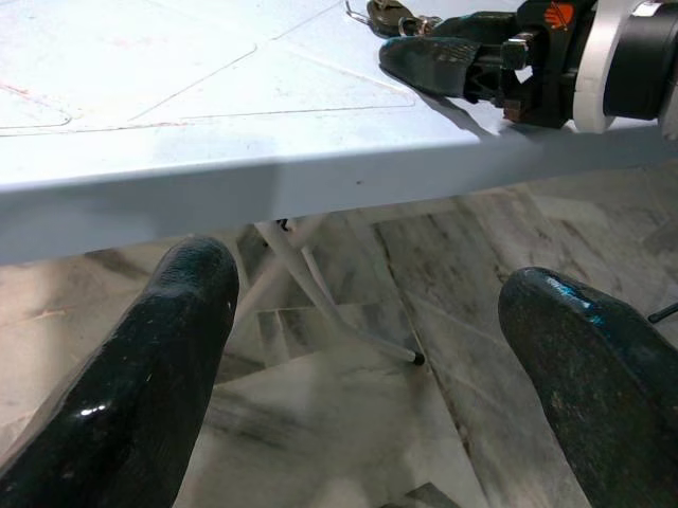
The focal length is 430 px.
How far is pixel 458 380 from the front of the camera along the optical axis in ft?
3.065

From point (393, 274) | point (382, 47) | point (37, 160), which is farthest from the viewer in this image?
point (393, 274)

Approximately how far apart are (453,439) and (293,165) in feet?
2.711

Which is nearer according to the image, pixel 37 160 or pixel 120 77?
pixel 37 160

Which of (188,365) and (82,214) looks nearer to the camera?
(188,365)

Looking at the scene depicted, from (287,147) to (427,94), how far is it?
9.8cm

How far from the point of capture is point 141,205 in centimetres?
17.2

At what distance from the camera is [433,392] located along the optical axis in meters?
0.903

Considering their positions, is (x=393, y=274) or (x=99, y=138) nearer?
(x=99, y=138)

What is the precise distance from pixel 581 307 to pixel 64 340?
0.958 m

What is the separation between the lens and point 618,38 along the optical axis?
18.3 centimetres

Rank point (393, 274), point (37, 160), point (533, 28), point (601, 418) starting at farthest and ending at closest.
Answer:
point (393, 274), point (533, 28), point (37, 160), point (601, 418)

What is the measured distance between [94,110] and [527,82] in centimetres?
19.7

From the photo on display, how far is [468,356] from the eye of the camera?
97.1cm

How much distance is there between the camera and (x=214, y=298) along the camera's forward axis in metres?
0.084

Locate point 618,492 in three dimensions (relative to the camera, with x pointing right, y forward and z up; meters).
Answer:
(0.042, 0.065, -0.036)

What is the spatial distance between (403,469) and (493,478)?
0.183 m

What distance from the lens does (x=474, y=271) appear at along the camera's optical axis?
1.124 meters

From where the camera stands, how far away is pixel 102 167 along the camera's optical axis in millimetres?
161

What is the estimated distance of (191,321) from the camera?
7.1 centimetres

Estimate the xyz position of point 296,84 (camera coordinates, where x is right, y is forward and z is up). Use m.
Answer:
(-0.024, 0.232, 0.092)

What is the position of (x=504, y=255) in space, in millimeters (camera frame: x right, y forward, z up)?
(454, 1189, -3)

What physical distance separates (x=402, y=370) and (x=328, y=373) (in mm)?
156
